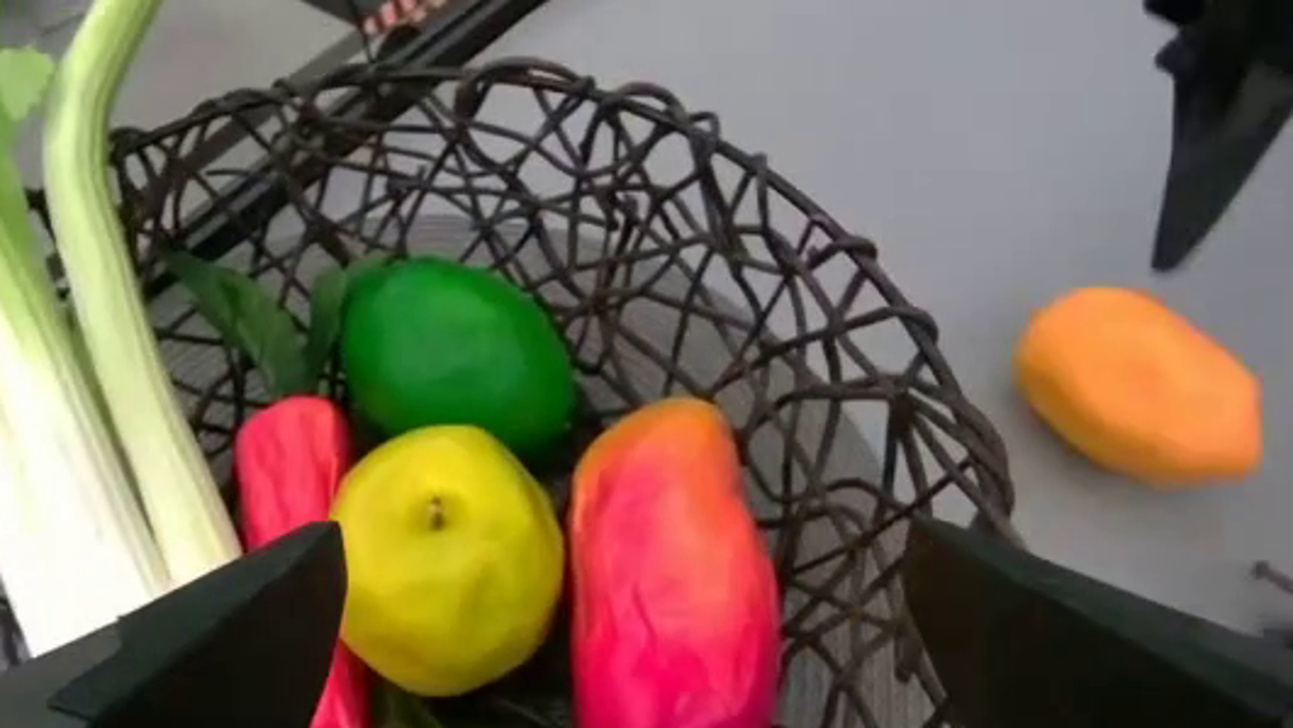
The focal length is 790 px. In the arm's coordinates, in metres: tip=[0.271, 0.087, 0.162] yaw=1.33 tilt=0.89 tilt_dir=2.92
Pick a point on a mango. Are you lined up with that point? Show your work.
Mango: pixel (675, 612)
Where the gripper would land if it went straight down: (604, 712)
Gap right in the picture ≈ 0.018 m
Gap up in the picture ≈ 0.022 m
Picture right, in the arm's axes = (cos(yaw), sin(yaw)) = (cos(1.33), sin(1.33)) = (0.238, 0.971)
Picture up, in the arm's axes = (-sin(yaw), cos(yaw)) = (-0.971, 0.238)
Move = gap right × picture right + gap up × picture up = 0.018 × (0.238, 0.971) + 0.022 × (-0.971, 0.238) = (-0.017, 0.023) m
Goal = tip + move = (0.271, 0.087) + (-0.017, 0.023) = (0.254, 0.110) m
Length of the move = √((-0.017)² + 0.023²) = 0.029 m
Lined up (within 0.02 m)? 0.029 ≥ 0.02, so no
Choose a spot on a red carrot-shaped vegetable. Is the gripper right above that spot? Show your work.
Red carrot-shaped vegetable: pixel (290, 441)
Where the gripper would land if it went straight down: (604, 712)
Gap right in the picture ≈ -0.096 m
Gap up in the picture ≈ 0.084 m
Picture right, in the arm's axes = (cos(yaw), sin(yaw)) = (cos(1.33), sin(1.33)) = (0.238, 0.971)
Picture up, in the arm's axes = (-sin(yaw), cos(yaw)) = (-0.971, 0.238)
Move = gap right × picture right + gap up × picture up = -0.096 × (0.238, 0.971) + 0.084 × (-0.971, 0.238) = (-0.104, -0.073) m
Goal = tip + move = (0.271, 0.087) + (-0.104, -0.073) = (0.167, 0.014) m
Length of the move = √((-0.104)² + (-0.073)²) = 0.127 m
Lined up (within 0.02 m)? 0.127 ≥ 0.02, so no
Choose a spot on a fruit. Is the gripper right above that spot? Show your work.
Fruit: pixel (441, 512)
Where the gripper would land if it went straight down: (604, 712)
Gap right in the picture ≈ -0.042 m
Gap up in the picture ≈ 0.048 m
Picture right, in the arm's axes = (cos(yaw), sin(yaw)) = (cos(1.33), sin(1.33)) = (0.238, 0.971)
Picture up, in the arm's axes = (-sin(yaw), cos(yaw)) = (-0.971, 0.238)
Move = gap right × picture right + gap up × picture up = -0.042 × (0.238, 0.971) + 0.048 × (-0.971, 0.238) = (-0.057, -0.029) m
Goal = tip + move = (0.271, 0.087) + (-0.057, -0.029) = (0.214, 0.058) m
Length of the move = √((-0.057)² + (-0.029)²) = 0.064 m
Lined up (within 0.02 m)? 0.064 ≥ 0.02, so no
